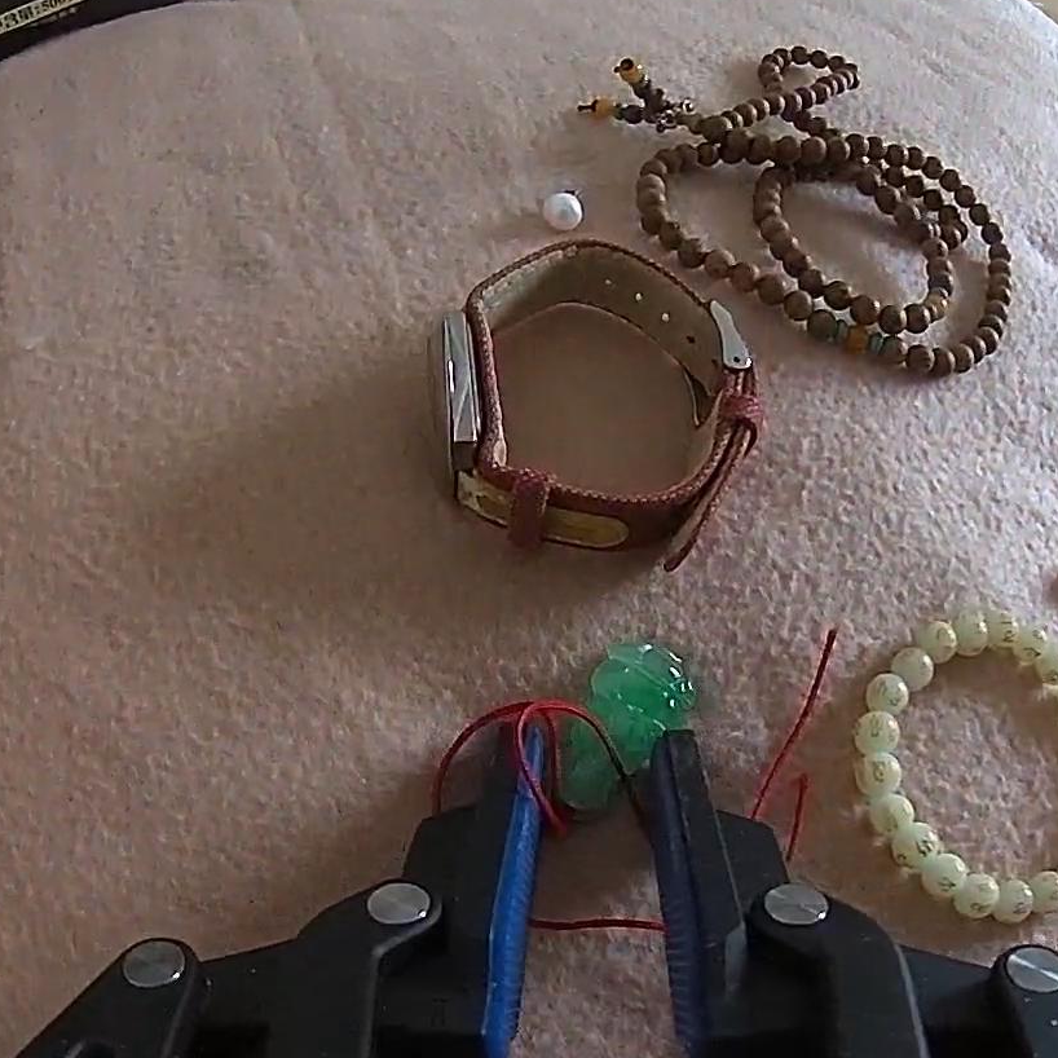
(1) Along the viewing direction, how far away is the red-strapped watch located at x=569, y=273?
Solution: ~14.7 cm
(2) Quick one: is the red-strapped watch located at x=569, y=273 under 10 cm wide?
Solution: yes
